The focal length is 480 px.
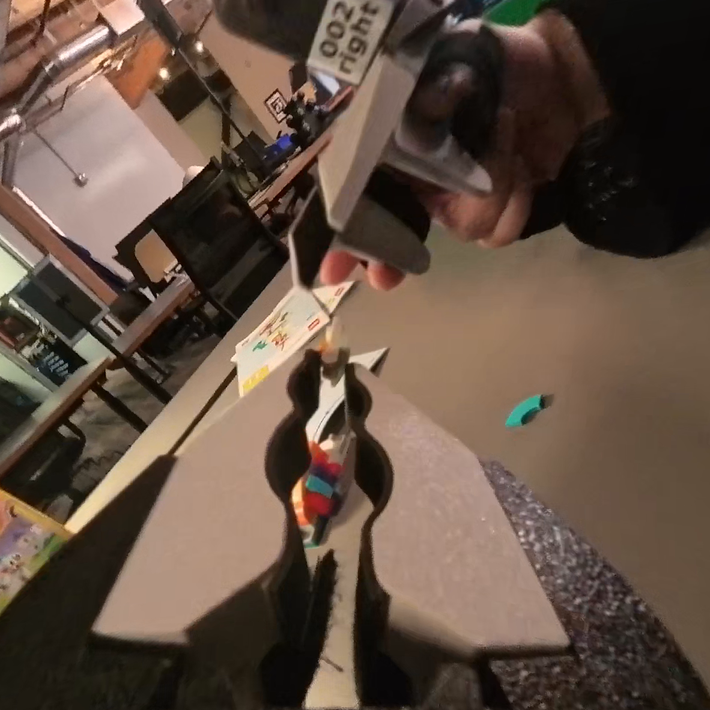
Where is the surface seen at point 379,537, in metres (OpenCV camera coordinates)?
(0.004, 0.030, 0.076)

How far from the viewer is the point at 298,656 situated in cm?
20.6

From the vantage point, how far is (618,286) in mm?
274

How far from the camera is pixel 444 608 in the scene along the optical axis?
0.065 meters

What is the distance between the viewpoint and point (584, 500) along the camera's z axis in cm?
18.7

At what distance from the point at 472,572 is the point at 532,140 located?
23.8 cm

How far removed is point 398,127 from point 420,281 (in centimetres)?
26.9

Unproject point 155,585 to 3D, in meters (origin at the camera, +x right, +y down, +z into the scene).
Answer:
(-0.029, 0.034, 0.065)

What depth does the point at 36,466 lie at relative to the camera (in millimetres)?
2580

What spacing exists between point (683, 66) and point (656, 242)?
0.076 metres

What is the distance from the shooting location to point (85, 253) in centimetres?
491.5

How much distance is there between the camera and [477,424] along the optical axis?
0.258m

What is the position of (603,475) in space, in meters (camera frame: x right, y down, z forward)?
(0.097, 0.049, 0.191)

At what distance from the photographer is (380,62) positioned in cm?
17.4

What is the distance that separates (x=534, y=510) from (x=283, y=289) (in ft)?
2.316

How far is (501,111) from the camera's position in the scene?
0.230 m
